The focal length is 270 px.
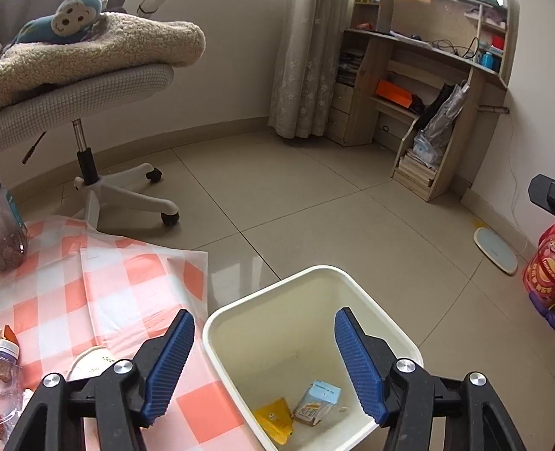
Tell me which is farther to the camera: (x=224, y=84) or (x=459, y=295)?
(x=224, y=84)

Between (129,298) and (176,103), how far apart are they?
1151 mm

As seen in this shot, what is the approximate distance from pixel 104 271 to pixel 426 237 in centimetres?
102.1

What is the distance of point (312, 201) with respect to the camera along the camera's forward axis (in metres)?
0.998

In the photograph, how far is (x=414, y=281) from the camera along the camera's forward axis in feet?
2.417

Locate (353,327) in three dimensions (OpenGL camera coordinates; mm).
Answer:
(30, -39, -96)

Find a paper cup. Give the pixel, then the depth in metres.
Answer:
(92, 361), 0.186 metres

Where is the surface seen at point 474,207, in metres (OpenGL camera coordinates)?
(1.045, 0.122, -1.119)

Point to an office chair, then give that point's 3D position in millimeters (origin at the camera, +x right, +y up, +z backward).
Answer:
(77, 106), at (-371, 238, -356)

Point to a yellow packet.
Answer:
[274, 424]

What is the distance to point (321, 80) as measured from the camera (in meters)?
1.226

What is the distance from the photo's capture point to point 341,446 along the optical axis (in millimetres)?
191

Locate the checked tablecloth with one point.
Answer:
(132, 290)

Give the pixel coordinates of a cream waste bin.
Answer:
(381,307)

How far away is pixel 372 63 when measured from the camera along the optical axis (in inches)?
47.54

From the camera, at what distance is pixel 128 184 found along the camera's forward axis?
847 millimetres

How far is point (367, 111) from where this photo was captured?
4.663ft

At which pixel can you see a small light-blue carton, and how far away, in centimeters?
(317, 401), 36.0 centimeters

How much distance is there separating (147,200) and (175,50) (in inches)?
17.57

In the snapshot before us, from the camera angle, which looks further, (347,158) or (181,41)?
(347,158)

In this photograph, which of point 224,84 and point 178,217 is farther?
point 224,84

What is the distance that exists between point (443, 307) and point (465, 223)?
0.609 metres

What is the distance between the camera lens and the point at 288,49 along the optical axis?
1.083 m
